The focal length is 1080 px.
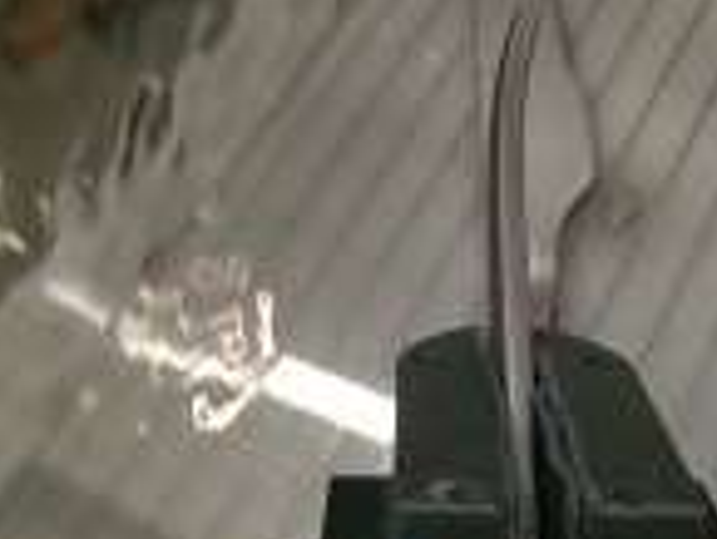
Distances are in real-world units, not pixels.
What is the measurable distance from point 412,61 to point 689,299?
7.5 centimetres

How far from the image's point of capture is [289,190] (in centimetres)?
21.2

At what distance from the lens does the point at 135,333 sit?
201mm

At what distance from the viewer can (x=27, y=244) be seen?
0.21m

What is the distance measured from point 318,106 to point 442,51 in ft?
0.09

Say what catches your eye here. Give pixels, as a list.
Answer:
- metal fork [501,135]

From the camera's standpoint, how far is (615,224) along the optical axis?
20.0cm

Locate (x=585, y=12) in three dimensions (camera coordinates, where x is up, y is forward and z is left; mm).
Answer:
(53, 226, -48)

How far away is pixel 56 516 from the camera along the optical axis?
186 mm

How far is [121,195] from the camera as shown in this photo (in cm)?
21.5

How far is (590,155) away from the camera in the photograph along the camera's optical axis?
0.21 m

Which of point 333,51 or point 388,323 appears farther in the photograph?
point 333,51

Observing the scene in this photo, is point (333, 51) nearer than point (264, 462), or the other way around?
point (264, 462)

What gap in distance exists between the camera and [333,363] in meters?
0.19

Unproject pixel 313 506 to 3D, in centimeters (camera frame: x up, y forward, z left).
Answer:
(-4.0, 18.0, 0.7)

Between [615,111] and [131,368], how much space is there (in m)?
0.11

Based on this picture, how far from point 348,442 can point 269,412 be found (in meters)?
0.01
